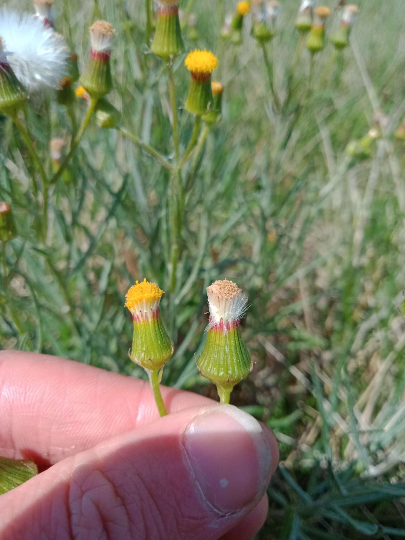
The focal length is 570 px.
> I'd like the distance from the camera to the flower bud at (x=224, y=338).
roughly 8.3cm
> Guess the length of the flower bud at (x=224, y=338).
roughly 1.8cm
